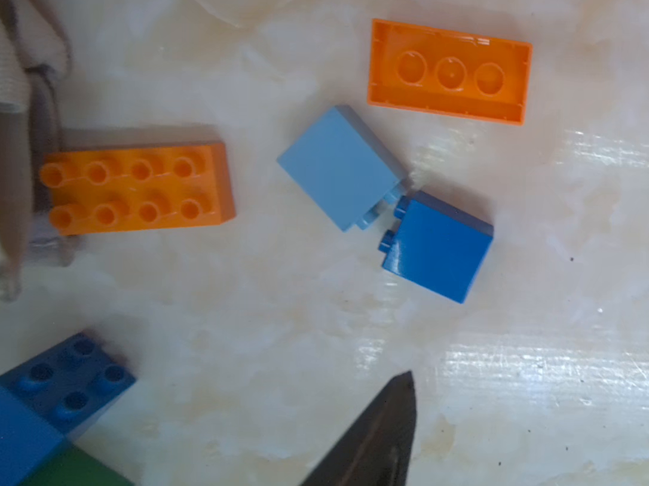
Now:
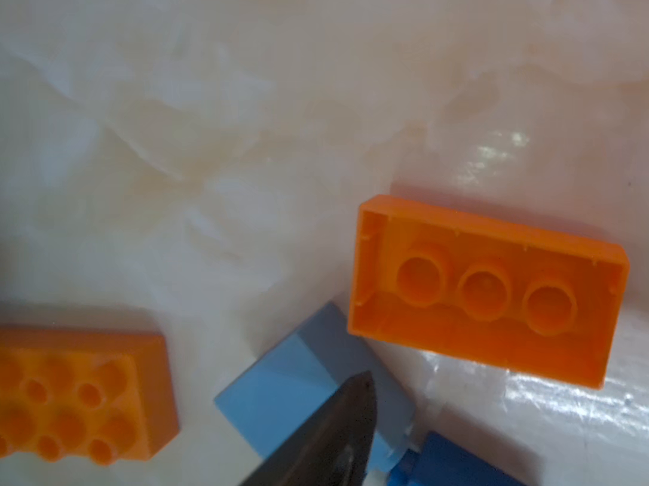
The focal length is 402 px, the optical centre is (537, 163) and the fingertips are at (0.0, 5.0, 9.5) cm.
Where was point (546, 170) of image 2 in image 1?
[483, 7]
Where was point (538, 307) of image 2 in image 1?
[483, 79]
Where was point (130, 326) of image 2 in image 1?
[197, 138]
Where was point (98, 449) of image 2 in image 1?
[188, 210]
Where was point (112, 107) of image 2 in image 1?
out of view
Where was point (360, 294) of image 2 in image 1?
[374, 78]
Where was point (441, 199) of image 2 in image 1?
[420, 28]
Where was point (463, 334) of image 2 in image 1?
[439, 99]
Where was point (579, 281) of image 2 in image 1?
[506, 61]
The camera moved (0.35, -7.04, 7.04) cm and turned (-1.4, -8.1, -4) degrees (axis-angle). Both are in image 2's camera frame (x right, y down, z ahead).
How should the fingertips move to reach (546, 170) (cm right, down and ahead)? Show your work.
Same point in image 1: (483, 7)
Lens distortion: small, but non-square pixels can throw off triangulation
Depth ~ 10.4 cm
Right of the camera = (x - centre x) * depth / focal length = (546 - 537) * 10.4 / 402 = 0.2 cm
Down from the camera = (y - centre y) * depth / focal length = (170 - 163) * 10.4 / 402 = 0.2 cm
From the fingertips = (right, down, depth) - fingertips = (0.2, 0.2, 10.4) - (0.0, 5.0, 9.5) = (0.2, -4.8, 0.9) cm
Is that point where the fingertips would close? no
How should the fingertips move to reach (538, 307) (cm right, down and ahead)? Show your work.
Same point in image 1: (483, 79)
Lens distortion: small
Corrected for the turn = (483, 79) rotated by (1.4, 8.1, 4) degrees = (546, 68)
Disparity in y = 68 - 307 = -239 px
Pixels from centre = 68 - 163 = -95 px
Depth = (focal length * move down - pixels from centre * move ahead) / disparity = (402 * (-7.04) - (-95) * 7.04) / (-239) = (-2830.08 - (-668.8)) / (-239) = -2161.28 / (-239) = 9.0 cm
Right of the camera ~ 0.0 cm
Down from the camera ~ 3.0 cm
From the fingertips = (right, down, depth) - fingertips = (0.0, 3.0, 9.0) - (0.0, 5.0, 9.5) = (0.0, -2.0, -0.5) cm
Is that point where the fingertips would close? no
